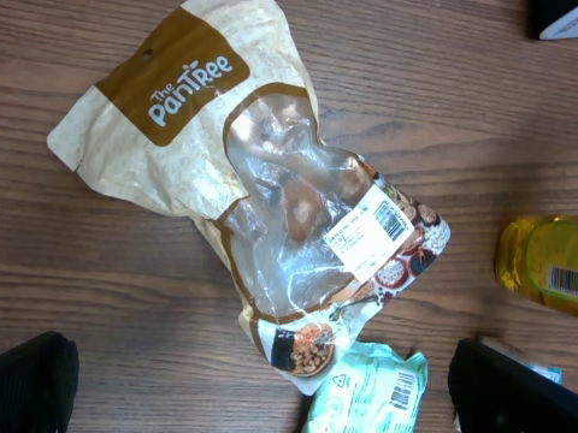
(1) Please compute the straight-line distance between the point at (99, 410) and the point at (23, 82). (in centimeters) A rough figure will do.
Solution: ~21 centimetres
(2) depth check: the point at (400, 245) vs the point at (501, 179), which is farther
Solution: the point at (501, 179)
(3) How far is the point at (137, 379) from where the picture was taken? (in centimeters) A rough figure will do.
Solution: ~25 centimetres
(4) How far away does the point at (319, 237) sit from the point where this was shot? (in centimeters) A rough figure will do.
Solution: ~23 centimetres
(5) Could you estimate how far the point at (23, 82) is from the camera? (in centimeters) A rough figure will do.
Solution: ~22 centimetres
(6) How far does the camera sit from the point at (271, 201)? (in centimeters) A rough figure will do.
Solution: ~23 centimetres
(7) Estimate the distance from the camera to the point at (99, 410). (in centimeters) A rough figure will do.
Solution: ~24 centimetres
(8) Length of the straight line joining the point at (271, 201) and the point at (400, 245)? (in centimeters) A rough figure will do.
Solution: ~9 centimetres
